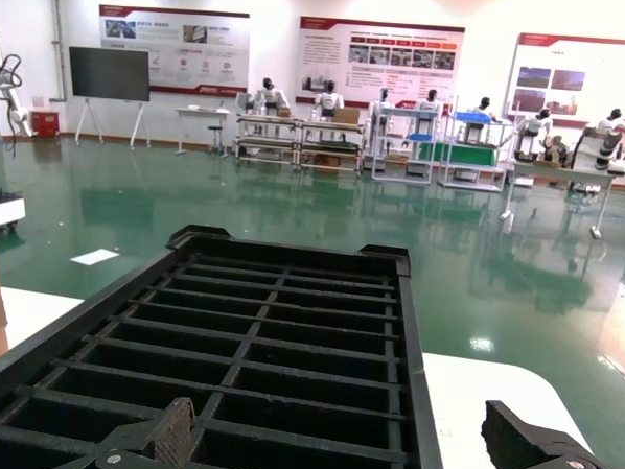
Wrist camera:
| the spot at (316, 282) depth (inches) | 21 |
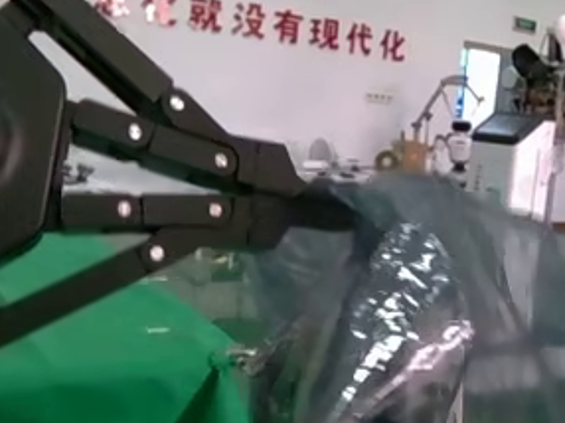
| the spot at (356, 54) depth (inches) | 242 |
